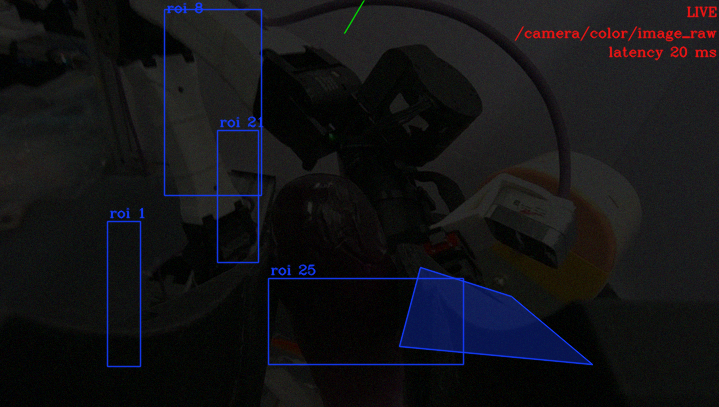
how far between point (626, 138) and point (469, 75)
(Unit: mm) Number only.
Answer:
390
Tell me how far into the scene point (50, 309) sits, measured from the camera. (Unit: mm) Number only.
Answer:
479
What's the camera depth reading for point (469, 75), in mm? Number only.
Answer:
685
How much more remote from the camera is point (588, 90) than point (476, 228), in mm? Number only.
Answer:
500
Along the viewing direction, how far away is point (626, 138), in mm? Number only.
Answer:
778
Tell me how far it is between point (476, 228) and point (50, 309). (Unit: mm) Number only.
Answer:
559
